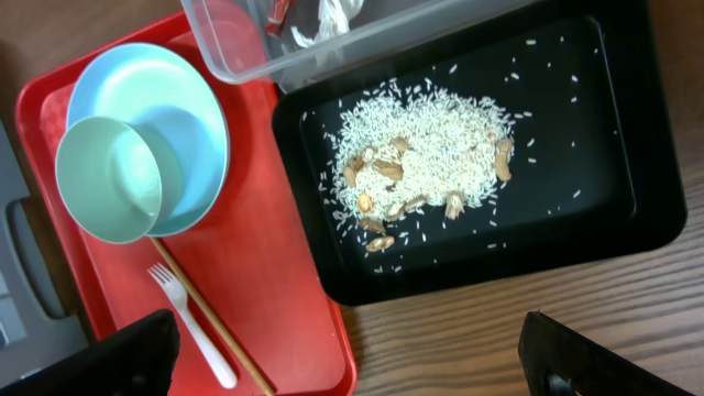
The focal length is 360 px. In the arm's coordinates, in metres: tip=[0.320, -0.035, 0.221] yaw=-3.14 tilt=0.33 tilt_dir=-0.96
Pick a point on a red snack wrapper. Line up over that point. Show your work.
Red snack wrapper: at (277, 17)
Spot straight below the gripper: (399, 196)
Offset right in the picture ~ -0.105 m
Offset up in the picture ~ 0.150 m
Picture right, in the arm's axes = (cos(yaw), sin(yaw)) = (cos(-3.14), sin(-3.14)) = (-1.000, -0.002)
Picture up, in the arm's axes = (-sin(yaw), cos(yaw)) = (0.002, -1.000)
Move = offset right * picture right + offset up * picture up = -0.105 * (-1.000, -0.002) + 0.150 * (0.002, -1.000) = (0.105, -0.150) m
Target = tip + move = (0.320, -0.035) + (0.105, -0.150) = (0.425, -0.185) m
Distance to move = sqrt(0.105**2 + (-0.150)**2) = 0.183 m
Already lined up (within 0.02 m)? 0.183 >= 0.02, so no
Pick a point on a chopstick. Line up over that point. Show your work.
Chopstick: at (165, 253)
Spot straight below the gripper: (399, 196)
Offset right in the picture ~ -0.245 m
Offset up in the picture ~ -0.072 m
Picture right, in the arm's axes = (cos(yaw), sin(yaw)) = (cos(-3.14), sin(-3.14)) = (-1.000, -0.002)
Picture up, in the arm's axes = (-sin(yaw), cos(yaw)) = (0.002, -1.000)
Move = offset right * picture right + offset up * picture up = -0.245 * (-1.000, -0.002) + (-0.072) * (0.002, -1.000) = (0.245, 0.072) m
Target = tip + move = (0.320, -0.035) + (0.245, 0.072) = (0.565, 0.037) m
Distance to move = sqrt(0.245**2 + 0.072**2) = 0.255 m
Already lined up (within 0.02 m)? 0.255 >= 0.02, so no
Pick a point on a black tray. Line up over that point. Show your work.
Black tray: at (558, 230)
Spot straight below the gripper: (399, 196)
Offset right in the picture ~ 0.132 m
Offset up in the picture ~ -0.023 m
Picture right, in the arm's axes = (cos(yaw), sin(yaw)) = (cos(-3.14), sin(-3.14)) = (-1.000, -0.002)
Picture up, in the arm's axes = (-sin(yaw), cos(yaw)) = (0.002, -1.000)
Move = offset right * picture right + offset up * picture up = 0.132 * (-1.000, -0.002) + (-0.023) * (0.002, -1.000) = (-0.132, 0.023) m
Target = tip + move = (0.320, -0.035) + (-0.132, 0.023) = (0.188, -0.012) m
Distance to move = sqrt((-0.132)**2 + 0.023**2) = 0.134 m
Already lined up (within 0.02 m)? 0.134 >= 0.02, so no
